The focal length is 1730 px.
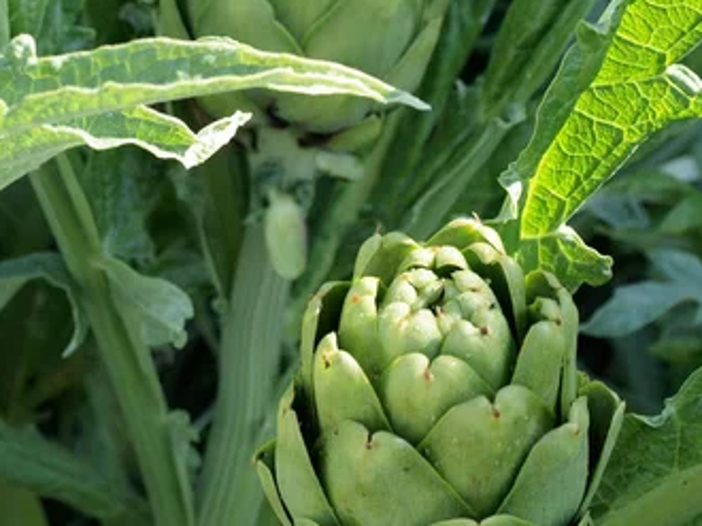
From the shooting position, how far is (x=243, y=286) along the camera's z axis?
85cm

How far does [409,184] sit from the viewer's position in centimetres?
89

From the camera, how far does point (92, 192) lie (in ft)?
2.69

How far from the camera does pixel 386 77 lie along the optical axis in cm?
78

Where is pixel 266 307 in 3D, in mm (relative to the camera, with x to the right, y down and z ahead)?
(-41, 22, 842)

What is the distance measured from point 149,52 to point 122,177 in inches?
11.4

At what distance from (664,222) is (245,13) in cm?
42

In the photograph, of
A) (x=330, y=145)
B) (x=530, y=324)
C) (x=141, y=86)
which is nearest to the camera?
(x=141, y=86)

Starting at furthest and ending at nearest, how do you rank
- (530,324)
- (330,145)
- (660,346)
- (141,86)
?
(660,346) > (330,145) > (530,324) > (141,86)

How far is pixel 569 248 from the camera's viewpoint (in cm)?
68

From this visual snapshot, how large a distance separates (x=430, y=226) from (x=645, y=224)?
0.93 feet

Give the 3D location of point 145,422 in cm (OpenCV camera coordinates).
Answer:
(-10, 8, 85)

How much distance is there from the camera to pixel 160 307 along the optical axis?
30.4 inches

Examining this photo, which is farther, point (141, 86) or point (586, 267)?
point (586, 267)

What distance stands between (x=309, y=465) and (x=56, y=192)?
251mm

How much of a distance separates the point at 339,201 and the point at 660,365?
0.44 m

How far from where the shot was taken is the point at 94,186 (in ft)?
2.69

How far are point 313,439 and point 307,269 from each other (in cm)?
25

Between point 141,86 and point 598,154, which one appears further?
point 598,154

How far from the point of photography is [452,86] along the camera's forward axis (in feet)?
2.94

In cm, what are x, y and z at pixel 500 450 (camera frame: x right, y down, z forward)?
(5, 6, 59)

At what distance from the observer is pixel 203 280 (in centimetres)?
93

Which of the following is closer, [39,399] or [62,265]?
[62,265]
